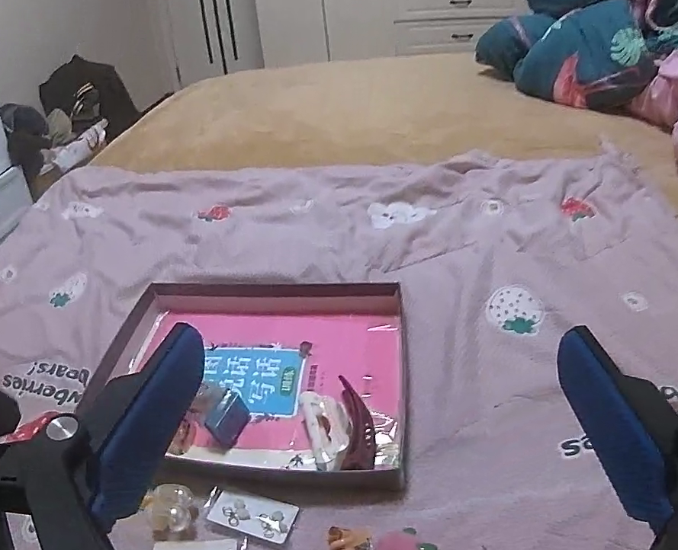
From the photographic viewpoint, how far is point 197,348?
0.377 feet

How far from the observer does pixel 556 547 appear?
0.886 feet

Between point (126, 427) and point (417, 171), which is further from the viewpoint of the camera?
point (417, 171)

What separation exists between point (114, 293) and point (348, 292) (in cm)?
31.2

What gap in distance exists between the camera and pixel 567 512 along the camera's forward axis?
0.29 m

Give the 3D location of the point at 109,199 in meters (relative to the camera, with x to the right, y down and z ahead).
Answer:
(-0.444, -0.130, 0.815)

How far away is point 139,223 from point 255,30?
9.012 ft

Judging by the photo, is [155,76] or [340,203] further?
[155,76]

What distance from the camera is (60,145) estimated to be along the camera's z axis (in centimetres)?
165.8

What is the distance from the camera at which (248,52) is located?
304.7cm

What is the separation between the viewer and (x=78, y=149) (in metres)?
1.66

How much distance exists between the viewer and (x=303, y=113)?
1156 millimetres

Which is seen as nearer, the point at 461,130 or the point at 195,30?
the point at 461,130

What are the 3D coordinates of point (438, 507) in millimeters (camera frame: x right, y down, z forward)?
(71, 183, 325)

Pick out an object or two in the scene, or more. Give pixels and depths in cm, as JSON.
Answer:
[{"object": "pink pompom clip", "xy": [405, 548], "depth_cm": 27.8}, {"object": "earring card", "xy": [252, 524], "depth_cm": 32.4}, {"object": "rumpled quilt", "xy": [637, 25], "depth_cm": 83.5}, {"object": "blue clip", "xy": [225, 420], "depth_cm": 39.0}, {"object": "tan bed", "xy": [348, 109], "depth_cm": 114.9}, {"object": "dark red clip", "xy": [357, 416], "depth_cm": 37.8}]

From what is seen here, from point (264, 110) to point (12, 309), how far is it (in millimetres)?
876

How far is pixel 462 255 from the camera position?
0.57 m

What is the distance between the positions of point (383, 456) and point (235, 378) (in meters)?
0.17
